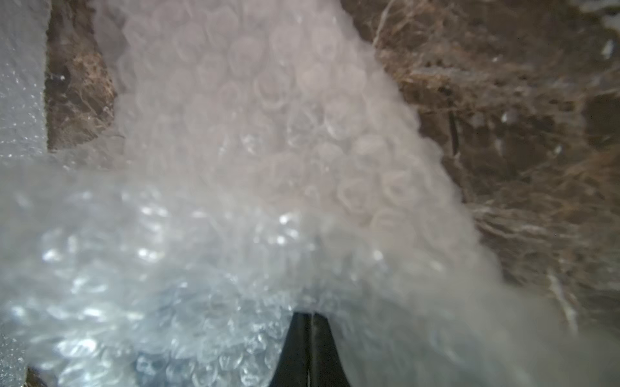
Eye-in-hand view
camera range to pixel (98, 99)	128 mm
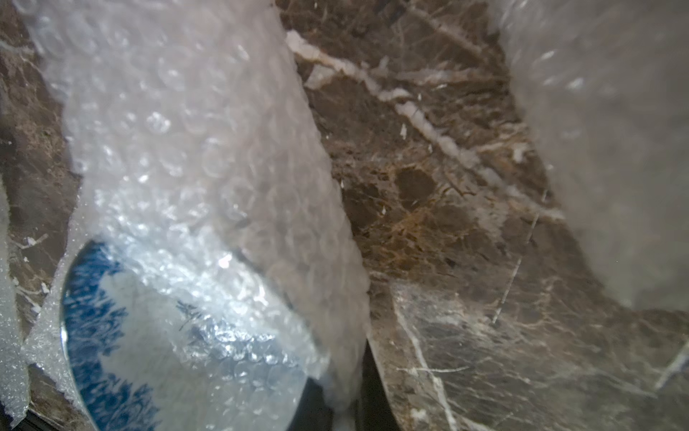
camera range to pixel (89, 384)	99 mm
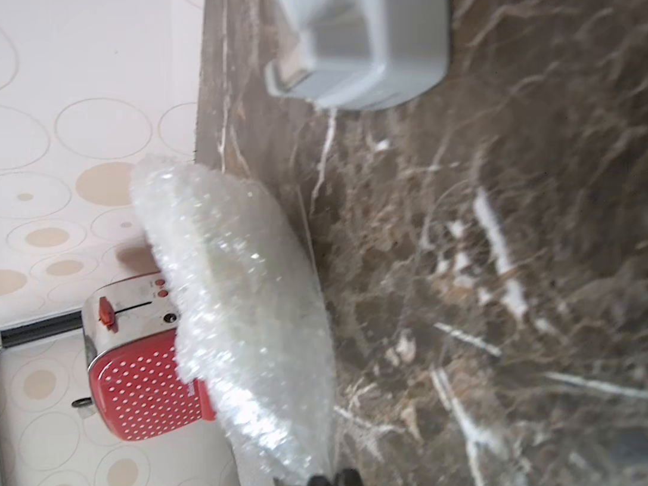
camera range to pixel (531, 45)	103 mm
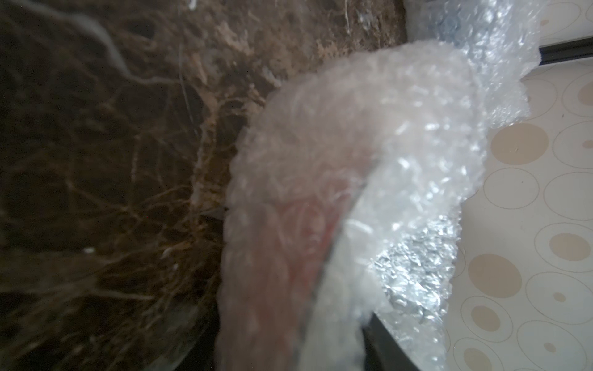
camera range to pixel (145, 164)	66 mm
